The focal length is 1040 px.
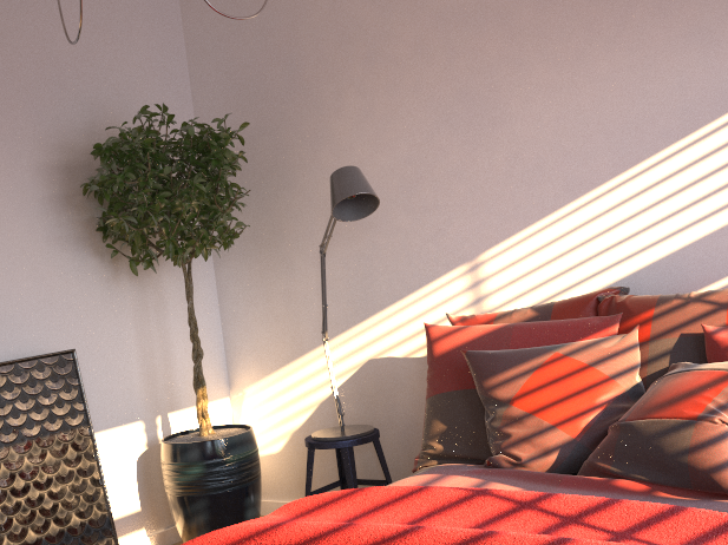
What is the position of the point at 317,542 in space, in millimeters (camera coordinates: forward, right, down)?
(2452, -109, 640)

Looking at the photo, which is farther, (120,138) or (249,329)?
(249,329)

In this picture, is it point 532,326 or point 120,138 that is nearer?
point 532,326

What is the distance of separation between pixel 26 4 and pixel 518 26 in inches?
82.5

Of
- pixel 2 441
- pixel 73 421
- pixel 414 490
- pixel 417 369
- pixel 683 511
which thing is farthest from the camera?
pixel 417 369

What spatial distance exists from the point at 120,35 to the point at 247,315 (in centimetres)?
146

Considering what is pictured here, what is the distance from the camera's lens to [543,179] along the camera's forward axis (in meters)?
4.23

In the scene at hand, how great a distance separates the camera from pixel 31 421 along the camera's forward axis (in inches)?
163

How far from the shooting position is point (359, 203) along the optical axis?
4136 millimetres

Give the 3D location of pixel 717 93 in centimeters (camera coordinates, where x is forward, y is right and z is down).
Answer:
(381, 128, -64)

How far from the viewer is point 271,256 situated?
5.10 m

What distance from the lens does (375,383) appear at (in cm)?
480

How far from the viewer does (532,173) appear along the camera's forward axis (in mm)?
4259

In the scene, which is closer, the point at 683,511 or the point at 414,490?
the point at 683,511

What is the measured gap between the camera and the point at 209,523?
4489 mm

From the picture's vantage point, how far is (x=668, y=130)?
393 cm

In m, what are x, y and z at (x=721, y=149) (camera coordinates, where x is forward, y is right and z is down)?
(3.82, 1.30, -0.45)

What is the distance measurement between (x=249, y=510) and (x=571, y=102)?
221 cm

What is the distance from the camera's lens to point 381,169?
15.4ft

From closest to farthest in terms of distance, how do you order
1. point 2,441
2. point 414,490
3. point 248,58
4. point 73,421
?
point 414,490 → point 2,441 → point 73,421 → point 248,58

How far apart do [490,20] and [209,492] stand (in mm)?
2307

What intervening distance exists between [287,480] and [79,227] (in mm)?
1607

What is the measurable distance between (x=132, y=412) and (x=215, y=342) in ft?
2.12
